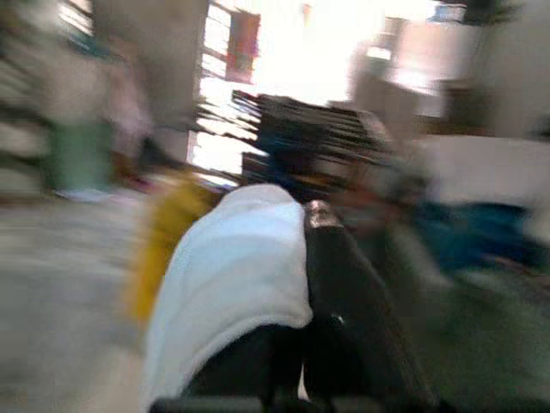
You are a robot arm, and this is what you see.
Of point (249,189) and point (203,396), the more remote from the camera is point (249,189).
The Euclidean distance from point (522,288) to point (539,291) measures 32 millimeters.
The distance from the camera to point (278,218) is 74 millimeters.
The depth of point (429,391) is 54 millimeters.
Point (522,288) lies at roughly 853 millimeters from the camera.
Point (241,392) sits 65 millimeters from the camera.
